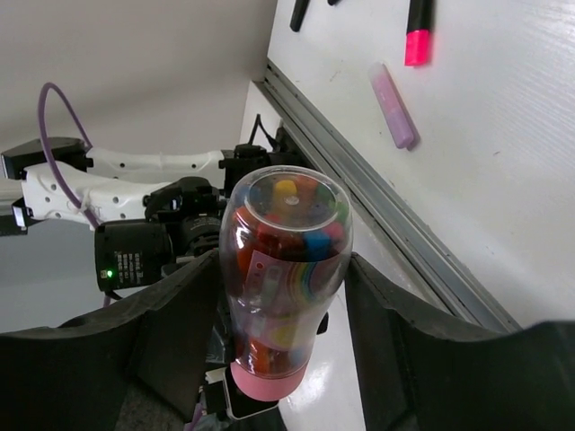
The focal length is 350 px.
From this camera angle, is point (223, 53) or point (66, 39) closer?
point (66, 39)

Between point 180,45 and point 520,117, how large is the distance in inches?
25.24

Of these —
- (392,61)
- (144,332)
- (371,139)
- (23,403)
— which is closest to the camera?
(23,403)

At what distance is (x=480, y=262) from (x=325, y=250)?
0.935 ft

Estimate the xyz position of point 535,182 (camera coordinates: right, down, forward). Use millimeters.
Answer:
(199, -25, 289)

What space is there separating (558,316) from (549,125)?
0.505 feet

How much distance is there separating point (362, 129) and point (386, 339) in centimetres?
43.6

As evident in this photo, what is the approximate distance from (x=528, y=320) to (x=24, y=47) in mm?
831

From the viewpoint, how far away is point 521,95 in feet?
0.96

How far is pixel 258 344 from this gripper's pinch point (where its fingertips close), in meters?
0.04

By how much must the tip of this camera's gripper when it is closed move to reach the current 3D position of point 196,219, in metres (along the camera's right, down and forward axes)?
(-0.087, -0.013, 0.182)

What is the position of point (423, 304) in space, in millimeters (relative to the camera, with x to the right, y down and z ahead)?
(33, 23, 90)

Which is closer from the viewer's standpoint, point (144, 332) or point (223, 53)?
point (144, 332)

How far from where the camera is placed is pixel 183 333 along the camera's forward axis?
100 mm

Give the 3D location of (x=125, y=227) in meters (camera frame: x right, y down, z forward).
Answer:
(-0.146, 0.013, 0.300)

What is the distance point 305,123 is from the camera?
2.053ft

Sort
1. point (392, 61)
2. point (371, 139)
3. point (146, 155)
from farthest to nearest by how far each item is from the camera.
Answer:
point (146, 155) > point (371, 139) > point (392, 61)

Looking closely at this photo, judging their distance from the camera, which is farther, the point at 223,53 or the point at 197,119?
the point at 197,119

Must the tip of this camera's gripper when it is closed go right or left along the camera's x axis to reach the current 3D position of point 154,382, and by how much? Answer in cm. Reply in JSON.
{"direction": "left", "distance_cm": 2.7}

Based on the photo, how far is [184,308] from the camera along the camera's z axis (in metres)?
0.10

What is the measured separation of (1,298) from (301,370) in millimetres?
1291

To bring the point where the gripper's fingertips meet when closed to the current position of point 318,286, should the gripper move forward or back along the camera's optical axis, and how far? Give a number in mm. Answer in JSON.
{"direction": "back", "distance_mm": 26}

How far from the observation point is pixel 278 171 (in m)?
0.14

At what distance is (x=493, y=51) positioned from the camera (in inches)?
12.19

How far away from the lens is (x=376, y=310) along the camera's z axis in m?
0.09

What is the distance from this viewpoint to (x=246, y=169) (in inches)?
22.13

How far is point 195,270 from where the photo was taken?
0.12 meters
